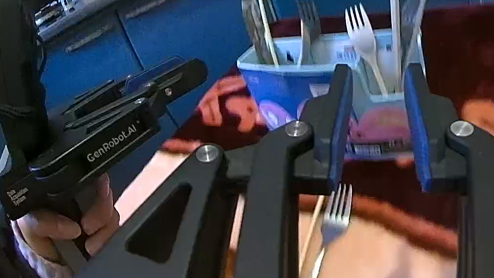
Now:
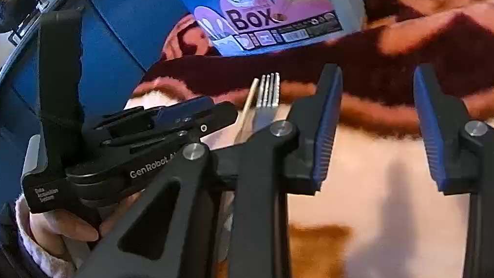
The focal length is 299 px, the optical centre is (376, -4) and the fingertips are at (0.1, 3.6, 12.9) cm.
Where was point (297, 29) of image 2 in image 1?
[371, 145]
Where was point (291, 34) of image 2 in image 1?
[363, 147]
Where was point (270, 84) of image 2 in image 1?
[341, 194]
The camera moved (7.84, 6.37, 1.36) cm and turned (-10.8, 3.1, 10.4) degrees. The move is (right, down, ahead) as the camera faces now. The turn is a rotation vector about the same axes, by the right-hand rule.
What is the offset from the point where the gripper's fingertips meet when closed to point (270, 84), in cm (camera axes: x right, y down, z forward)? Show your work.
In image 1: (341, 194)
Lens distortion: too large to triangulate
Depth by eye ~ 24.9 cm
Right of the camera ~ -9.5 cm
Down from the camera ~ 7.9 cm
From the fingertips = (right, down, depth) - fingertips = (-9.5, 7.9, 24.9) - (0.1, 3.6, 12.9) = (-9.6, 4.3, 12.0) cm
Between the fingers? no
